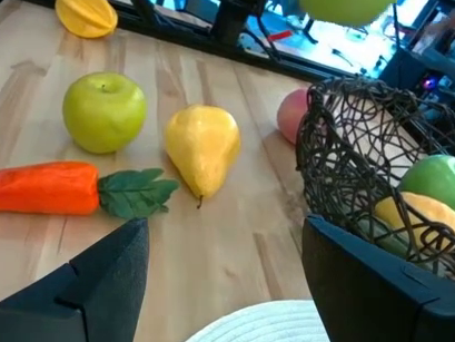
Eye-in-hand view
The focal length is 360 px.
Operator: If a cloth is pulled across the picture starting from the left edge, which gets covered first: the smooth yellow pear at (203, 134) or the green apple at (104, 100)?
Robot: The green apple.
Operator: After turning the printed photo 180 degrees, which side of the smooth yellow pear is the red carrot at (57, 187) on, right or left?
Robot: Right.
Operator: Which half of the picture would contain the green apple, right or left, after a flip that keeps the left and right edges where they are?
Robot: Left.
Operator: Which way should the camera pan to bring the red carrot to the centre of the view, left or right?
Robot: Left.
